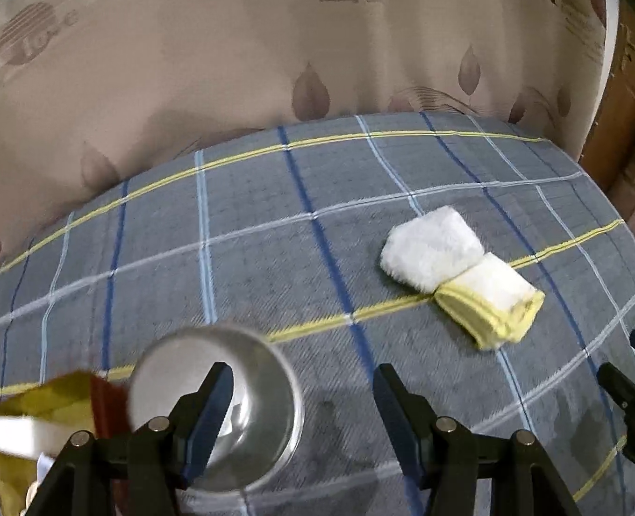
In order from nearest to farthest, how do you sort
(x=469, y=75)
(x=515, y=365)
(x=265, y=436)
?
1. (x=265, y=436)
2. (x=515, y=365)
3. (x=469, y=75)

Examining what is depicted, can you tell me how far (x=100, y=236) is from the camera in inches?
10.50

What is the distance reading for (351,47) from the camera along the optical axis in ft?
0.904

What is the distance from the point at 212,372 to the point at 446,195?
0.279m

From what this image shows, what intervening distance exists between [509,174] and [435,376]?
302 millimetres

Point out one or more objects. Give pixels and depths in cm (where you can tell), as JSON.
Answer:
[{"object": "rolled white towel", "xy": [432, 250], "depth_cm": 19.4}, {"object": "upturned steel bowl", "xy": [255, 417], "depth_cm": 13.2}, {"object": "folded white-and-yellow cloth", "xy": [492, 303], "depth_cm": 16.7}, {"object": "gold box", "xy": [26, 417]}]

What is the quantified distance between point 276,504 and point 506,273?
9.15 inches

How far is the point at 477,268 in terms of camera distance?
0.622 ft

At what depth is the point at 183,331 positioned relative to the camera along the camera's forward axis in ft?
0.521

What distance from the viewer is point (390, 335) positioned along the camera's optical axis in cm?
19.3

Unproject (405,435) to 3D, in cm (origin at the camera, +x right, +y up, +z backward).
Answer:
(2.8, -5.3, -7.2)

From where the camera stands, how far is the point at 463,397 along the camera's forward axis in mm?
162

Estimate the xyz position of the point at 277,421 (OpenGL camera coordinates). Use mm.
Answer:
(-23, -95, -146)

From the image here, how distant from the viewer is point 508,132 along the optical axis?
0.390 metres

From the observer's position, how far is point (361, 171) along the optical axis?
303 millimetres

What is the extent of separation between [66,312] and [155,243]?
128 millimetres

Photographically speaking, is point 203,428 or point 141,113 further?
point 141,113

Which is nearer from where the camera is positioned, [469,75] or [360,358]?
[360,358]
